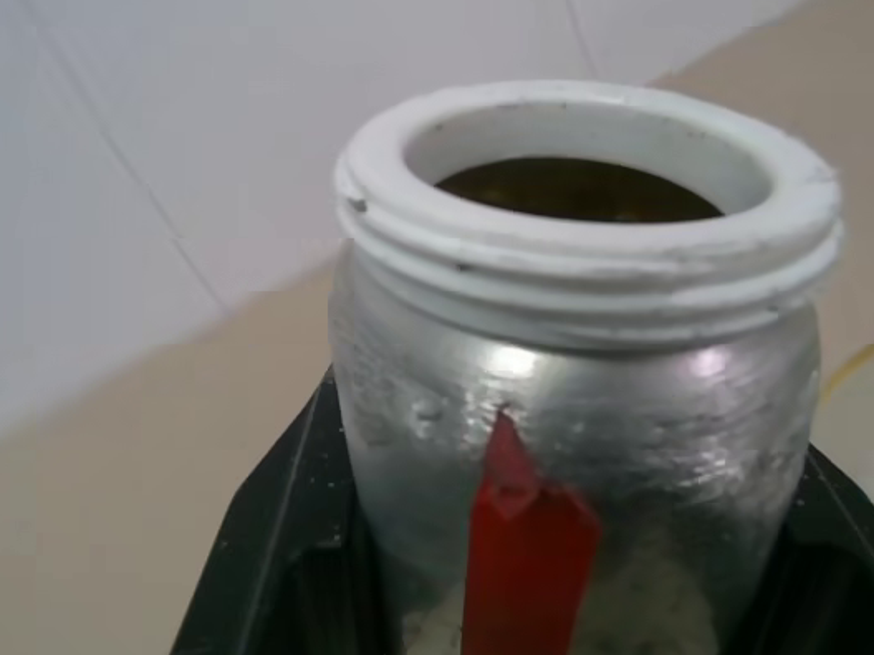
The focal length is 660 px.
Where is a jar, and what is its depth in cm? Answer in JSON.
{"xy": [646, 351], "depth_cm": 5.3}
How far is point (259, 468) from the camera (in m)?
0.067
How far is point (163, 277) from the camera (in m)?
0.510
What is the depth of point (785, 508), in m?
0.061
